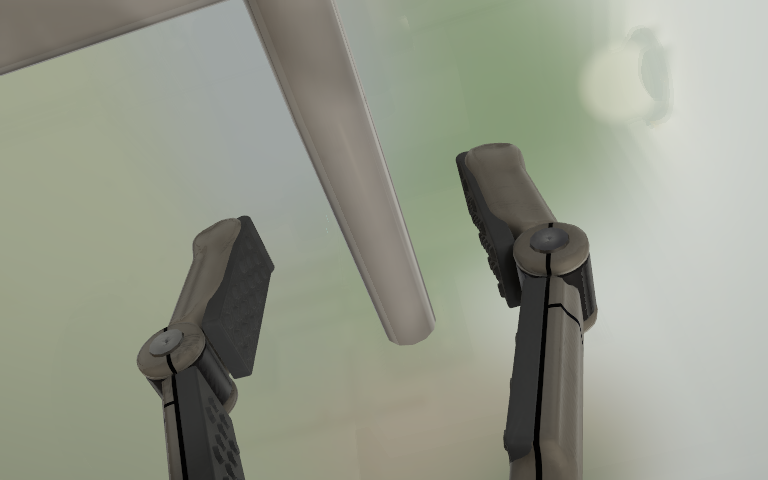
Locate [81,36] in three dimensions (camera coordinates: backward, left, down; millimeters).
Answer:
(-167, 81, -54)

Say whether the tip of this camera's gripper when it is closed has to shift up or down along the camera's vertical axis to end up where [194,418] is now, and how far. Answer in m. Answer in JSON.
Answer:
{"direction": "down", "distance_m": 0.025}

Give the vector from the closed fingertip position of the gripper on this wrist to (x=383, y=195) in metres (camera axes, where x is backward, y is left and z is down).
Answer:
(-0.015, -0.004, -0.012)

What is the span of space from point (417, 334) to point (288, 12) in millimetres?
91

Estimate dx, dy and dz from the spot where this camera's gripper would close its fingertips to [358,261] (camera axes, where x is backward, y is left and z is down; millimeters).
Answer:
(-27, 2, 4)

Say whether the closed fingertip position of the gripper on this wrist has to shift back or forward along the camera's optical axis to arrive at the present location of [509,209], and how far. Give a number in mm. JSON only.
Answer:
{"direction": "back", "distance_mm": 19}

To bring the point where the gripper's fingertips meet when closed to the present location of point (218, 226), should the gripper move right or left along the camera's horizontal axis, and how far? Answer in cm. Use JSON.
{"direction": "left", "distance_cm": 3.1}

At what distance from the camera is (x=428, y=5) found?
0.360 metres

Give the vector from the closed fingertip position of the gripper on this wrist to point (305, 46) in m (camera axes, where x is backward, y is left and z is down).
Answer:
(0.008, 0.011, -0.039)

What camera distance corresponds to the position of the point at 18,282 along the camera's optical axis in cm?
42.5

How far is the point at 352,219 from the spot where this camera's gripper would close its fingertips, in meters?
0.018

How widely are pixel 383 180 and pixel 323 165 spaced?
0.049 feet

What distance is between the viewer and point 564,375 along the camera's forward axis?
81 millimetres

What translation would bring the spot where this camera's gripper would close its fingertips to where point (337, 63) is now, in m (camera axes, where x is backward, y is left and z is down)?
(0.004, 0.005, -0.037)

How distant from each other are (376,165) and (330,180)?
0.011 metres

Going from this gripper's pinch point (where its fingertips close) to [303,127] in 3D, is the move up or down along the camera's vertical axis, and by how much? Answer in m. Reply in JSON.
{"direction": "up", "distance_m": 0.025}

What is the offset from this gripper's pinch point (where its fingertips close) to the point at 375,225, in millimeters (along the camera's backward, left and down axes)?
(-17, -2, -5)

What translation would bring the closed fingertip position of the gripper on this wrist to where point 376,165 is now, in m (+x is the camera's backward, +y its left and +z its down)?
(-0.011, -0.003, -0.018)

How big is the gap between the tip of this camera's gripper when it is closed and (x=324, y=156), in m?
0.022

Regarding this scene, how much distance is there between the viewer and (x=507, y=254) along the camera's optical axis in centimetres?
10.6
